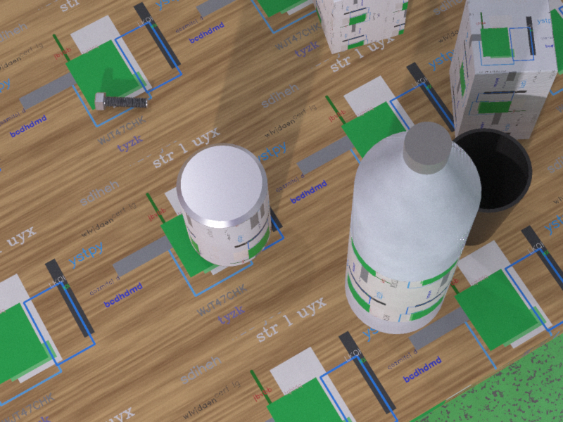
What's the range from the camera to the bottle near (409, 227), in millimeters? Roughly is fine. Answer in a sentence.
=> By my estimate, the bottle near (409, 227) is 801 millimeters from the camera.
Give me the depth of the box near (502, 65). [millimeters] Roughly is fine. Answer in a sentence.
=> The range from the camera to the box near (502, 65) is 965 millimeters.
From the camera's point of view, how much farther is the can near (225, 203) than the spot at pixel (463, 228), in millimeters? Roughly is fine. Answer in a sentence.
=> The depth gap between the spot at pixel (463, 228) and the farther can near (225, 203) is 144 millimeters.
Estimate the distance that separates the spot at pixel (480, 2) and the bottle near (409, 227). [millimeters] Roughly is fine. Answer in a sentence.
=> The spot at pixel (480, 2) and the bottle near (409, 227) sit about 272 millimeters from each other.
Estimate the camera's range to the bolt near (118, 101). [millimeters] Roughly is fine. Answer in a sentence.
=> Relative to the camera, the bolt near (118, 101) sits at a depth of 1101 millimeters.
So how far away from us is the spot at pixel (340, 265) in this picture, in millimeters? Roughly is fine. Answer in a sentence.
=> Along the camera's viewing axis, the spot at pixel (340, 265) is 1053 millimeters out.
